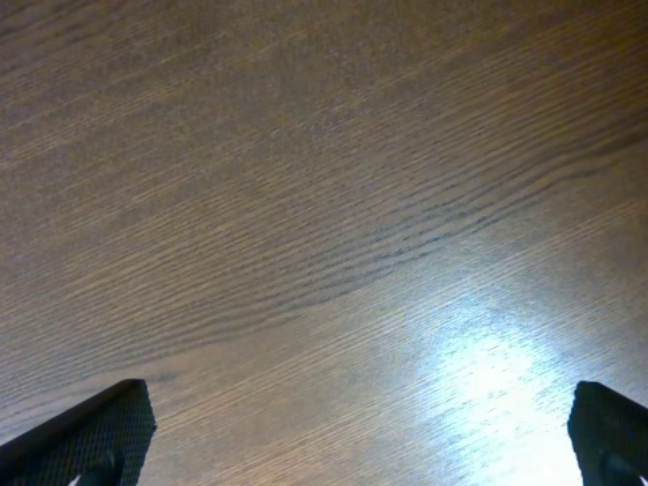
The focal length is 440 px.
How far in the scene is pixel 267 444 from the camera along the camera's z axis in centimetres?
26.8

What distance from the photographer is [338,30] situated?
217 mm

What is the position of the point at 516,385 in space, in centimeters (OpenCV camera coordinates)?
(12.3, 9.1, 27.1)

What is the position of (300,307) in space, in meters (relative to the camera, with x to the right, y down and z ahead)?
(-0.013, 0.036, 0.249)

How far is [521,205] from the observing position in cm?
24.4

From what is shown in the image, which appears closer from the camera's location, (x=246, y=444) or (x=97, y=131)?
(x=97, y=131)

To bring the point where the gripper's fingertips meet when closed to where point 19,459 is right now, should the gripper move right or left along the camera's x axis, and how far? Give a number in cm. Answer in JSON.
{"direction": "left", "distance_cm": 5.0}

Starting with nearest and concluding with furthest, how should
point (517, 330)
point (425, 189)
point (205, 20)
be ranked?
point (205, 20)
point (425, 189)
point (517, 330)

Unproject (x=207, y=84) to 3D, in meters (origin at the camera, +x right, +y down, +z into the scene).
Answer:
(-0.057, -0.078, 0.219)

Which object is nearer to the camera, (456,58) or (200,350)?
(456,58)

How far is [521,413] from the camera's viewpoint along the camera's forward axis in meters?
0.276

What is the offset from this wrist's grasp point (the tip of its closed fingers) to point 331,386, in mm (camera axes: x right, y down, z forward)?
(-2, 51, 167)

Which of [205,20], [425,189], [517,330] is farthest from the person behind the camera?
[517,330]

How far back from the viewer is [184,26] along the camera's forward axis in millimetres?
212

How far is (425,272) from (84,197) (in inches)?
7.24

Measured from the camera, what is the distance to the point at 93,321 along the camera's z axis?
9.57 inches

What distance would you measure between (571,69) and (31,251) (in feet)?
0.984

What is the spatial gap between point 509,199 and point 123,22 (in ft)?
0.710

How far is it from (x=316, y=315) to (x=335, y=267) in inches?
1.17

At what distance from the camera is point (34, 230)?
0.753 feet

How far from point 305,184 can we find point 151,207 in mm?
79

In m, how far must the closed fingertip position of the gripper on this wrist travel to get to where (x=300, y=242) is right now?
0.151

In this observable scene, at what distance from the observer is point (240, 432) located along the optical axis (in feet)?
0.868

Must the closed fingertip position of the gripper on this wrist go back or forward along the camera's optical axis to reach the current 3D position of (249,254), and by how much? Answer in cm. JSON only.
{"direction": "forward", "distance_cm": 14.5}

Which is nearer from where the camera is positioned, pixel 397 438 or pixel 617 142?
pixel 617 142

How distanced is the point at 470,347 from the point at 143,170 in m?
0.209

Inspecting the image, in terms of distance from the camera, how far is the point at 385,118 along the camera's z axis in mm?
228
